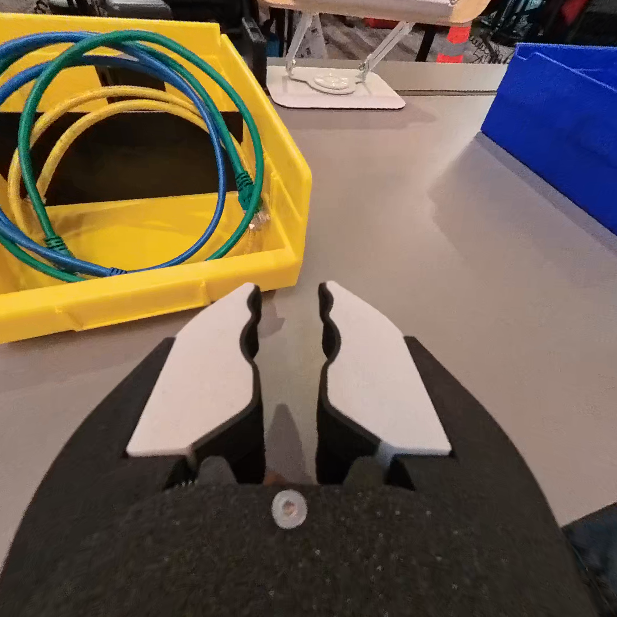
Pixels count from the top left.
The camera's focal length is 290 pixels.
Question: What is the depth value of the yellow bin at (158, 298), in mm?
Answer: 170

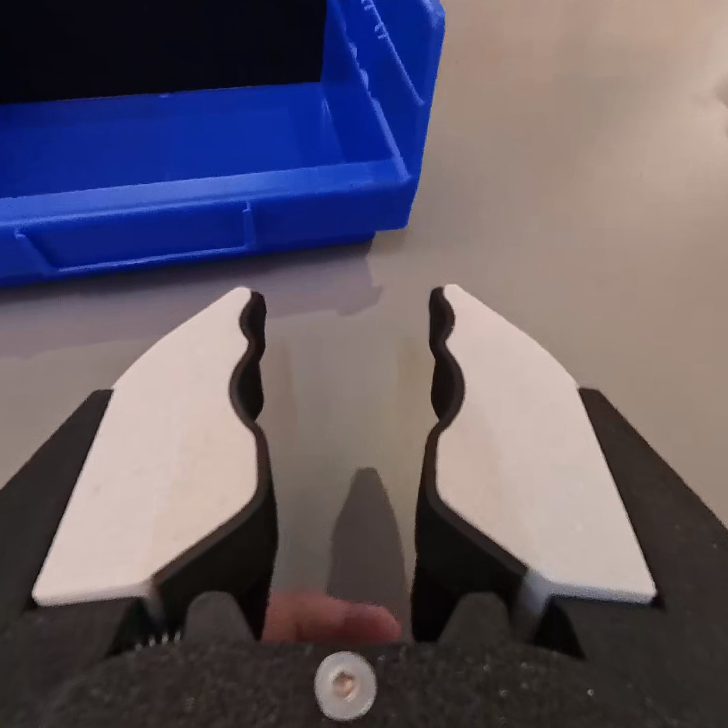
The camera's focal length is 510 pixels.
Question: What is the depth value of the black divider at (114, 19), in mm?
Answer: 242

